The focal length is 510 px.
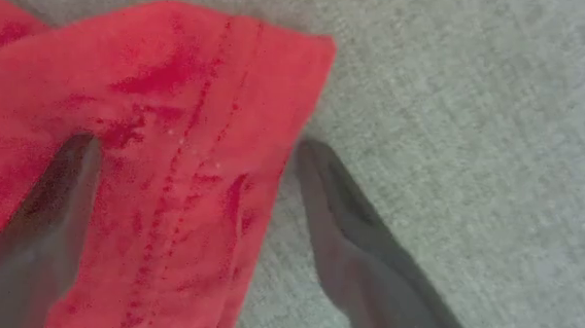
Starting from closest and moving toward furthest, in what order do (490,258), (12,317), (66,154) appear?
(12,317), (66,154), (490,258)

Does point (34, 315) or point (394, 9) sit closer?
point (34, 315)

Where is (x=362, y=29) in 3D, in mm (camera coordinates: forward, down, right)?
(93, -24, 12)

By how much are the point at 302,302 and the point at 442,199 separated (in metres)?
0.035

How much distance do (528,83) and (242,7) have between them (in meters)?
0.052

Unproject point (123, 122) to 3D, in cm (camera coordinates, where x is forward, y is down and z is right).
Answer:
(9.4, -0.8, -3.2)

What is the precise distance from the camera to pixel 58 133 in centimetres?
9.3

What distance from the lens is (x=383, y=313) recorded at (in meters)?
0.076

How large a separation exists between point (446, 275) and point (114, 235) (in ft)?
0.213

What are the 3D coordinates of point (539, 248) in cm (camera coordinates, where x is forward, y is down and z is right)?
(11.3, 1.6, 4.6)

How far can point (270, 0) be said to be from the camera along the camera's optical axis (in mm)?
90

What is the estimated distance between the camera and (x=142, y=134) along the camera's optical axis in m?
0.095

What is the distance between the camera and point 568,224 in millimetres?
113

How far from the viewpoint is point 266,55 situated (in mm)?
92

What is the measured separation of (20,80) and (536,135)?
3.77 inches

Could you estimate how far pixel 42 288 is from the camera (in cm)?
7.0

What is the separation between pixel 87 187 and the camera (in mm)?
88

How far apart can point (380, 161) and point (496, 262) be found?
0.031m

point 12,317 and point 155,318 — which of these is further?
point 155,318

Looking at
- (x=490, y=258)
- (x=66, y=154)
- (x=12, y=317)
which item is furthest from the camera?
(x=490, y=258)

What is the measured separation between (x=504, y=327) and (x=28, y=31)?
111 mm

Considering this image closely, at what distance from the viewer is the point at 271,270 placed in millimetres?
111
